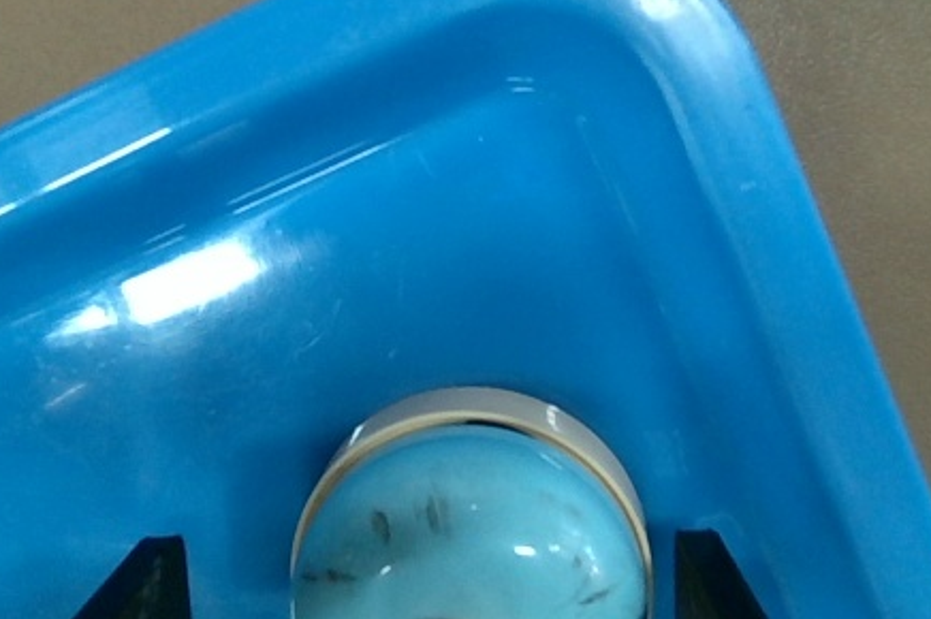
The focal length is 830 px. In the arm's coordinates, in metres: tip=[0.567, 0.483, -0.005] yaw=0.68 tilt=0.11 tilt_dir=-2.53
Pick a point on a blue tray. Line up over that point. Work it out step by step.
Blue tray: at (801, 265)
Where the gripper would land: (431, 547)
Offset right in the image: about 0.060 m
Offset up in the image: about 0.061 m
Image right, in the arm's axes = (cos(yaw), sin(yaw)) = (cos(0.68), sin(0.68)) = (0.778, 0.629)
Image up, in the arm's axes = (-sin(yaw), cos(yaw)) = (-0.629, 0.778)
Move = offset right * image right + offset up * image up = 0.060 * (0.778, 0.629) + 0.061 * (-0.629, 0.778) = (0.008, 0.085) m
Goal = tip + move = (0.567, 0.483) + (0.008, 0.085) = (0.575, 0.568) m
Length of the move = sqrt(0.008^2 + 0.085^2) = 0.085 m
Lined up before moving (within 0.02 m)? 0.085 >= 0.02, so no
